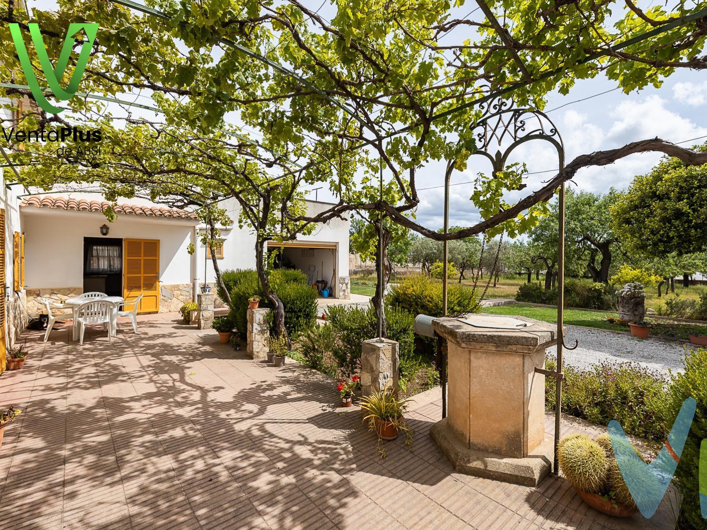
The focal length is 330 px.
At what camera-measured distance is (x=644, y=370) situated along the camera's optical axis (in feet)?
16.0

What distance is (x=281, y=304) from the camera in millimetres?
7085

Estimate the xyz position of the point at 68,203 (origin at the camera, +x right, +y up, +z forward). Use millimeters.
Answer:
(-7329, 1582, 8908)

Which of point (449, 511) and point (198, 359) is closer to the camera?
point (449, 511)

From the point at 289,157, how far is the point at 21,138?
3.66 meters

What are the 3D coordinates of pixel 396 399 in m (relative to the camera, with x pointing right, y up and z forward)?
(0.51, -1.53, 3.75)

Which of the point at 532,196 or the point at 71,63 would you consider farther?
the point at 71,63

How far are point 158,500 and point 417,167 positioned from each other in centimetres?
438

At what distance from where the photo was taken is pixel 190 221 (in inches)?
435

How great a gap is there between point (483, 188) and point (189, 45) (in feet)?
9.34

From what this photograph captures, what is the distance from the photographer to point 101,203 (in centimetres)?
934

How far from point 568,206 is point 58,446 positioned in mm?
21140

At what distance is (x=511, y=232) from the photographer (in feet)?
10.8

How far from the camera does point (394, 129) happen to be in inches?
170

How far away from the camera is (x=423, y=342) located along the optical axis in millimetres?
6572

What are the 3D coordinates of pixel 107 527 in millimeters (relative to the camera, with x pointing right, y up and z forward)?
(-1745, -1875, 2446)

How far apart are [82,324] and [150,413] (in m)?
4.70

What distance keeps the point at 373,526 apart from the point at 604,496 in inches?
68.4

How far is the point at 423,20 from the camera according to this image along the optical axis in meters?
2.84

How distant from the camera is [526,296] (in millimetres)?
16880

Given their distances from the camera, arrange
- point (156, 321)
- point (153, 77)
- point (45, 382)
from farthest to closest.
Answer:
point (156, 321) → point (45, 382) → point (153, 77)

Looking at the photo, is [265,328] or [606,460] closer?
[606,460]

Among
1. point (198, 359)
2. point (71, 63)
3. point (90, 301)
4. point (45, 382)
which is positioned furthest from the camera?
point (90, 301)
